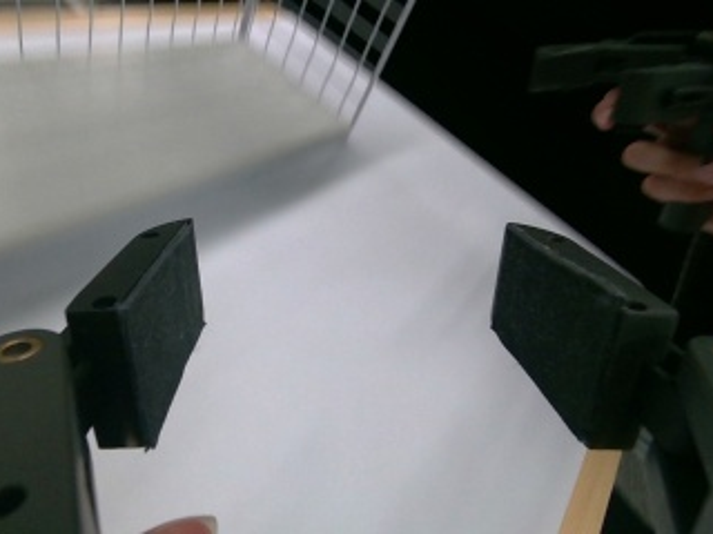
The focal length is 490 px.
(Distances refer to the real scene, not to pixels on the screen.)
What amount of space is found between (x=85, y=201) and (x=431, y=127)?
0.390 metres

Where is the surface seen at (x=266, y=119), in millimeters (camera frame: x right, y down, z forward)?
(-76, -125, 403)

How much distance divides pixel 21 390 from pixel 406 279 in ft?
0.998

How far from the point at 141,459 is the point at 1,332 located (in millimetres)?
87

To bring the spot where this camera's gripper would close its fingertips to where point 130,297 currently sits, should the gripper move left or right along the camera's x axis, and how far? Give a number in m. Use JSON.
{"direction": "left", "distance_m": 0.030}

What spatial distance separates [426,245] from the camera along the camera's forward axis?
1.275ft

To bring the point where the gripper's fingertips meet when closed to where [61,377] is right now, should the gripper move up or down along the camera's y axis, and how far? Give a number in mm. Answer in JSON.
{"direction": "down", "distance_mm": 19}

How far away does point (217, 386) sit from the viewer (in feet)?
0.772

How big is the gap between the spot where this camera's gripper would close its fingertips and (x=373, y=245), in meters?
0.253

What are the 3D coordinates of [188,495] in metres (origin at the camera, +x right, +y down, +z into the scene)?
(-0.071, 0.096, 0.197)

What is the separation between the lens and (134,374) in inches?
2.82

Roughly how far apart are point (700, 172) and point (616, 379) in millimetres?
267

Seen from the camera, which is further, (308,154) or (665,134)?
(308,154)

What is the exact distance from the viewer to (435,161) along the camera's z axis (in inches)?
19.54

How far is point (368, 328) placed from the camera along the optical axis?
1.004ft

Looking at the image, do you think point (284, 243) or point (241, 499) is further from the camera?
point (284, 243)

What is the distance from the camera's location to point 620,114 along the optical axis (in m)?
0.231

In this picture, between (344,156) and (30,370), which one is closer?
(30,370)

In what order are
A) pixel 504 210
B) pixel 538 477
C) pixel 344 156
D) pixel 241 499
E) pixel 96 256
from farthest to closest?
pixel 504 210 → pixel 344 156 → pixel 538 477 → pixel 96 256 → pixel 241 499

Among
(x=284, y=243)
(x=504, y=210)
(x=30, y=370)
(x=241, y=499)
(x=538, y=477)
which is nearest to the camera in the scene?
(x=30, y=370)

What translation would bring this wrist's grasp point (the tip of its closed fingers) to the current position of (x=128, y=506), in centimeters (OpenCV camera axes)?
(-8.7, 10.0, 7.7)

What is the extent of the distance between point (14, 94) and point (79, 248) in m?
0.132

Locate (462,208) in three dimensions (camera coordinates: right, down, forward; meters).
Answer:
(0.097, -0.055, 0.455)

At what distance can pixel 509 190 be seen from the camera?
52.7cm

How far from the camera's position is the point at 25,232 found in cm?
23.6

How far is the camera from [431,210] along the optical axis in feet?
1.402

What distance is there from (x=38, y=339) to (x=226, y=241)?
23.9cm
